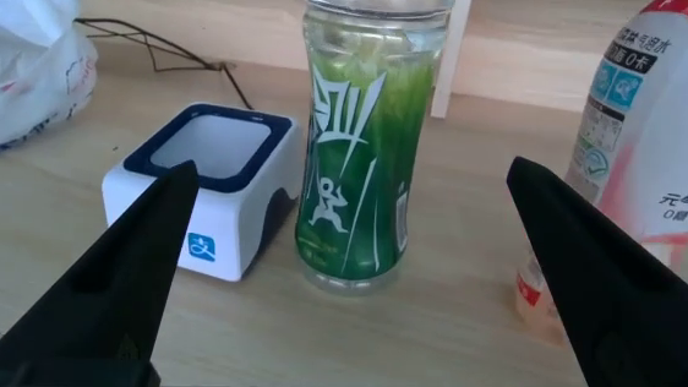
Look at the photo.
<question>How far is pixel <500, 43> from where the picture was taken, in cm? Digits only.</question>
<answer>50.7</answer>
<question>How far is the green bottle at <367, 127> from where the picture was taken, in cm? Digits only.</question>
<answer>18.2</answer>
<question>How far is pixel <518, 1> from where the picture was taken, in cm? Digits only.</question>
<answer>47.6</answer>
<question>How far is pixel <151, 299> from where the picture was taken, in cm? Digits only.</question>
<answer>8.6</answer>
